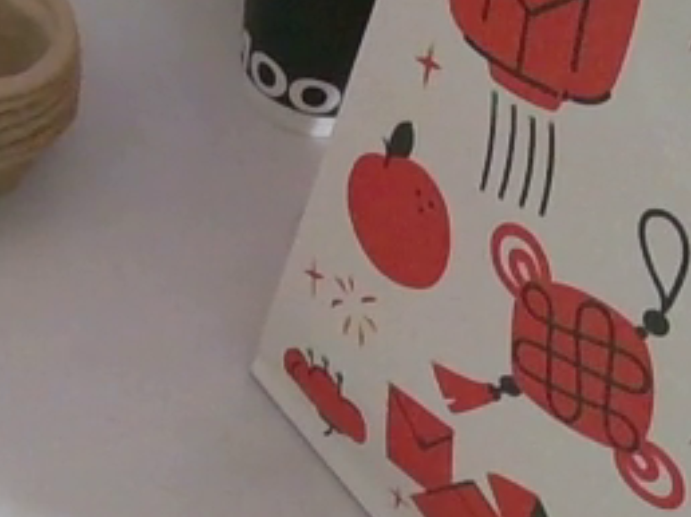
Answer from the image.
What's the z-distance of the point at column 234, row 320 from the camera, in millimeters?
366 millimeters
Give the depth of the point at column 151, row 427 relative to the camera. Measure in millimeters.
331 millimeters
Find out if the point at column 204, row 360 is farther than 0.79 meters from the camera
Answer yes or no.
No
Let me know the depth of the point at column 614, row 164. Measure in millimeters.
201 millimeters
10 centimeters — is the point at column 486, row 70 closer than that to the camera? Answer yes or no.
No
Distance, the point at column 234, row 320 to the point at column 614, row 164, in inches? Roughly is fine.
8 inches
